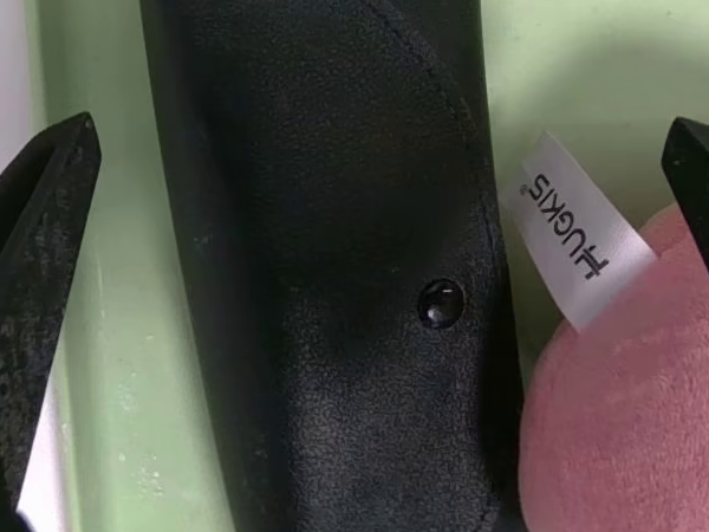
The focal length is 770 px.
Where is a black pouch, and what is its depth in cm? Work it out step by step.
Pixel: (312, 37)
Edges: (179, 247), (496, 213)
Apparent size = sqrt((496 - 179)^2 + (247 - 213)^2) = 319 px
Real size ≈ 6.4 cm
Depth = focal length * real size / apparent size = 770 * 6.4 / 319 = 15.4 cm
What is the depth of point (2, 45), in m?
0.18
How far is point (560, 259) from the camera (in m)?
0.15
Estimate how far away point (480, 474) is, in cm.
15.6
